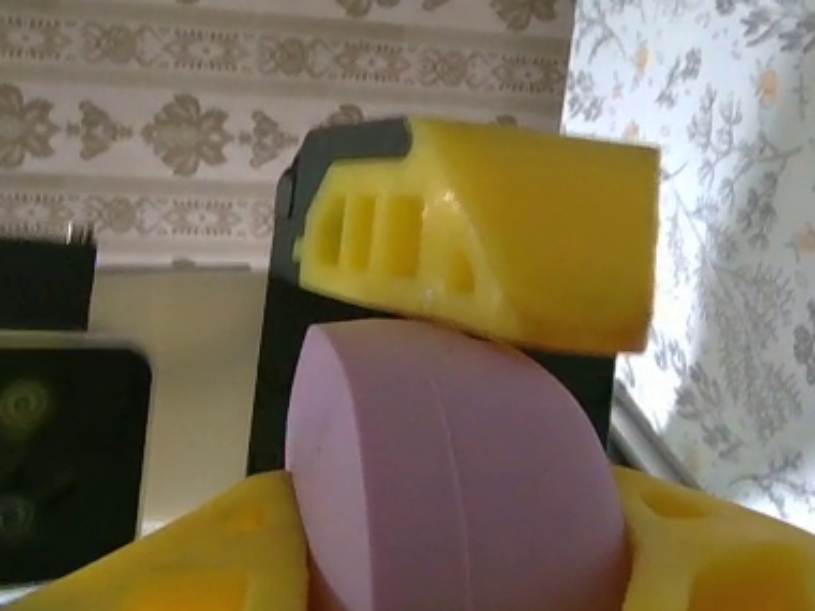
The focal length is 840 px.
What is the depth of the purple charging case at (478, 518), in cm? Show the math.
Actual size ~ 3.0 cm
Edges: (303, 518), (623, 518)
Apparent size = 623 - 303 = 320 px
Depth = focal length * actual size / apparent size = 840 * 3.0 / 320 = 7.9 cm
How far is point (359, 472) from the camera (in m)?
0.071
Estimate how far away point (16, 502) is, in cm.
13.3
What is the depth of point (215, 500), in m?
0.084
